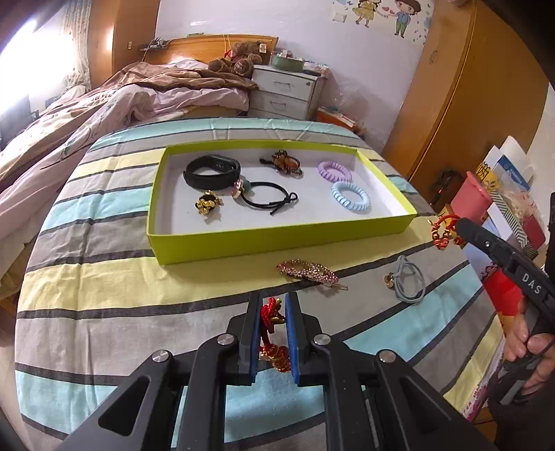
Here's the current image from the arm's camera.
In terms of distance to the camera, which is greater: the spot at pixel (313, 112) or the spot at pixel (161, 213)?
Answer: spot at pixel (313, 112)
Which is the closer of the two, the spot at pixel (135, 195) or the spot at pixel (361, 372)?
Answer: spot at pixel (361, 372)
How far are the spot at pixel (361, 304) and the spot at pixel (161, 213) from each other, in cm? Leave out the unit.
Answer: 19.6
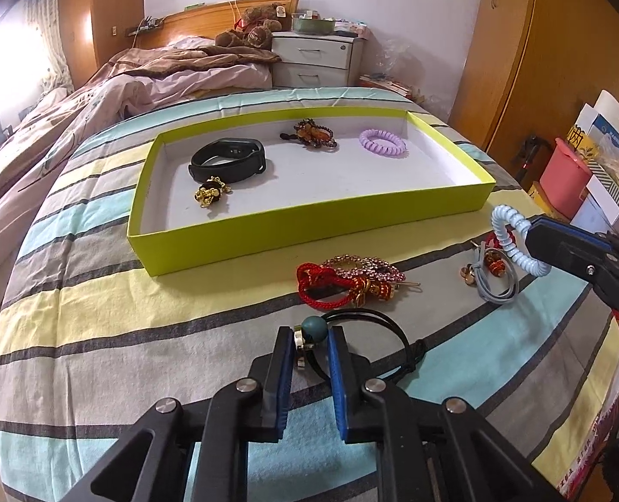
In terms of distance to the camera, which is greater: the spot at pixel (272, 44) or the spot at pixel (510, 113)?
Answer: spot at pixel (272, 44)
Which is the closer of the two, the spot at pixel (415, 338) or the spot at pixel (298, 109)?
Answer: spot at pixel (415, 338)
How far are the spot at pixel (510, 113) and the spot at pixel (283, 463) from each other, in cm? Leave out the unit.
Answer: 107.0
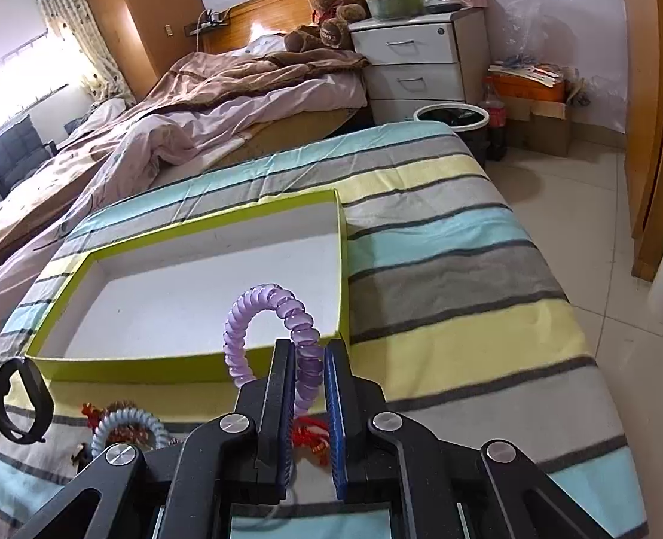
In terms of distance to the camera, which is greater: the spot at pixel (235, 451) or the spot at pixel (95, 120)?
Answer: spot at pixel (95, 120)
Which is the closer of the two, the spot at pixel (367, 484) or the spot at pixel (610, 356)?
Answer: spot at pixel (367, 484)
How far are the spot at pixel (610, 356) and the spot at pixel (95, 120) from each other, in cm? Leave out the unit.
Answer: 309.9
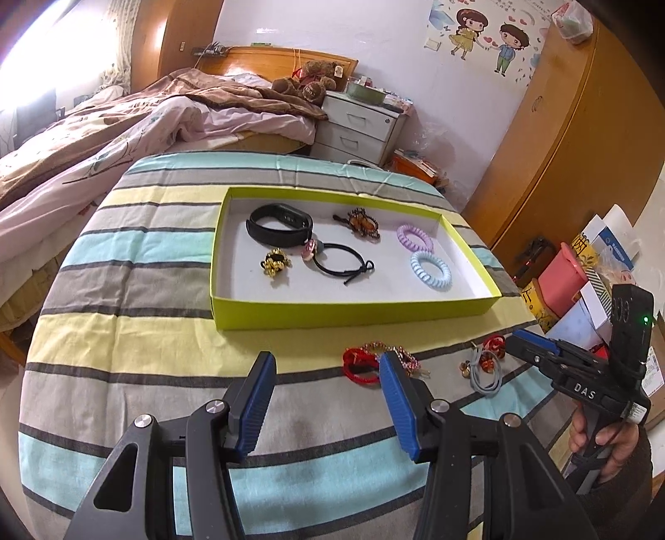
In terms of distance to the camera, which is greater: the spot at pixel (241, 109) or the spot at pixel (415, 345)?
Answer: spot at pixel (241, 109)
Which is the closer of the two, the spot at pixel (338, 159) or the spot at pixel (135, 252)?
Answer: spot at pixel (135, 252)
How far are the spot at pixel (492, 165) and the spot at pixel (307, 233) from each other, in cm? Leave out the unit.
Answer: 160.5
